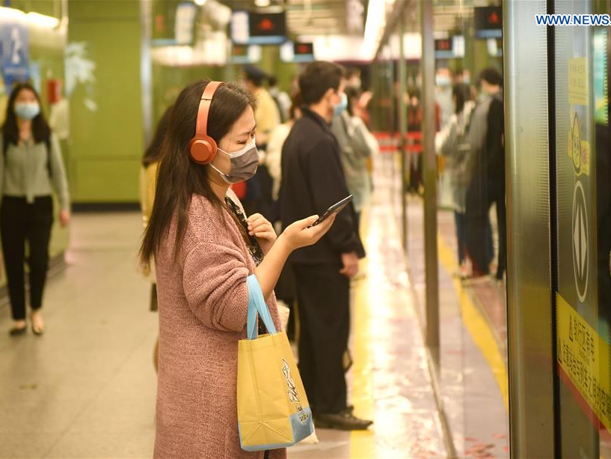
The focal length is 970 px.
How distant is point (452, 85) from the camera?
4992mm

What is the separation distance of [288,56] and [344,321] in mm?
21696

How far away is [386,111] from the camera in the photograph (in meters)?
18.5

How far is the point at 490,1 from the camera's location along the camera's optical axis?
9.85 ft

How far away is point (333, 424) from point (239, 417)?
276 centimetres

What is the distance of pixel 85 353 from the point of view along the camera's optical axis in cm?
667

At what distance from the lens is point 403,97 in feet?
34.5

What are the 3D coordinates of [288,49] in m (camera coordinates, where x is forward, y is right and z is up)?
(25.88, -0.46, 4.81)

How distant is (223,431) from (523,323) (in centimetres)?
76

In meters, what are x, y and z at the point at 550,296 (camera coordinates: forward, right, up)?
(2.32, 0.59, -0.16)

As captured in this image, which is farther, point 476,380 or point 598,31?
point 476,380

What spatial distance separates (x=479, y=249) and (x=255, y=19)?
11281 millimetres

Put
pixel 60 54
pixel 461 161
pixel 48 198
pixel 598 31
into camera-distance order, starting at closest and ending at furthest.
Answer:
pixel 598 31
pixel 461 161
pixel 48 198
pixel 60 54

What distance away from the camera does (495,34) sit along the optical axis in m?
2.89

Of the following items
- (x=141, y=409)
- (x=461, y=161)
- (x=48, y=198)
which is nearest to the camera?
(x=461, y=161)

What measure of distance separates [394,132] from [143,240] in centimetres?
1313

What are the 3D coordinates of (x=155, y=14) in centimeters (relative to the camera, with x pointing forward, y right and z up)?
(1167, -180, 258)

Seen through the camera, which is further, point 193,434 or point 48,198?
point 48,198

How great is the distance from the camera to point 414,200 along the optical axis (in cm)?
1002

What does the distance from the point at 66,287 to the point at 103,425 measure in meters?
4.43

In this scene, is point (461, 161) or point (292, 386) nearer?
point (292, 386)

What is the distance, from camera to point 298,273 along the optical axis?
15.9 feet

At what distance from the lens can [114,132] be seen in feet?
52.8
